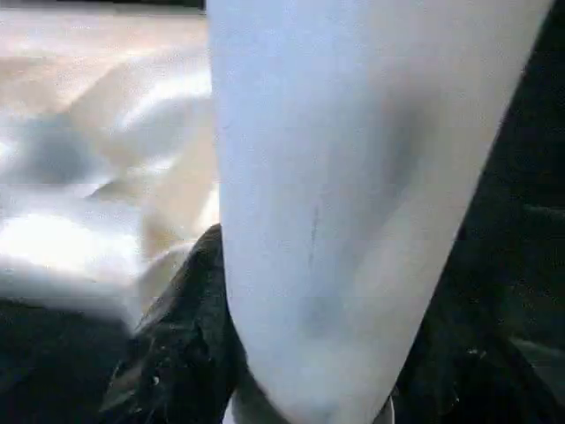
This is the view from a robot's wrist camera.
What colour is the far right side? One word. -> Black
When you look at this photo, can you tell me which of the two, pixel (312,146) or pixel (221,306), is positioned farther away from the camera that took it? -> pixel (221,306)
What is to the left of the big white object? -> shiny, crinkled cream-coloured material
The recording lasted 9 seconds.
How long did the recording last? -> 9 seconds
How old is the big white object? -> I can't tell its age from the photo.
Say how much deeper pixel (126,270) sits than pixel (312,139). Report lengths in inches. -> roughly 5.0 inches
